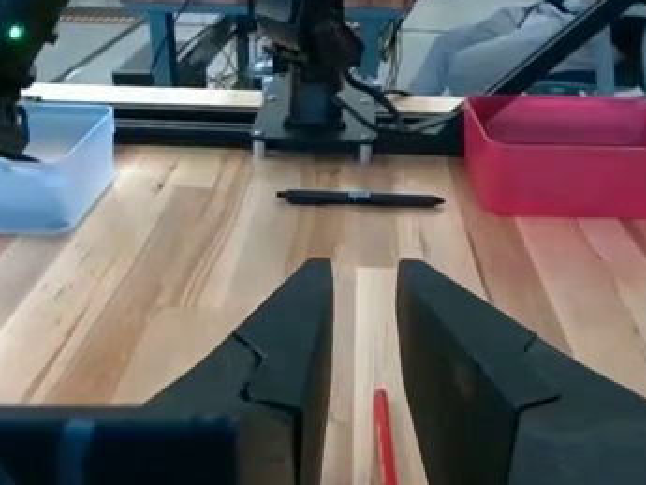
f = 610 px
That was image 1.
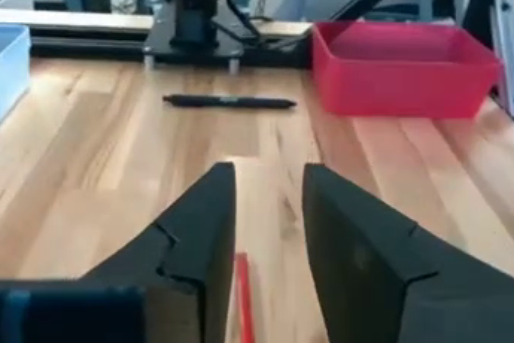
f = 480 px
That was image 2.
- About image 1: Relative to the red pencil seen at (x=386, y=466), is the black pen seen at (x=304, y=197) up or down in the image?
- Up.
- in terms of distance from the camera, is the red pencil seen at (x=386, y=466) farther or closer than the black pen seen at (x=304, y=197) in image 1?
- Closer.
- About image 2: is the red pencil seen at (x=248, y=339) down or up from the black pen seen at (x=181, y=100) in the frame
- Down.
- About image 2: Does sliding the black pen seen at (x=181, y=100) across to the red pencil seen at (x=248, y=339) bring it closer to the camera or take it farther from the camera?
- Closer.
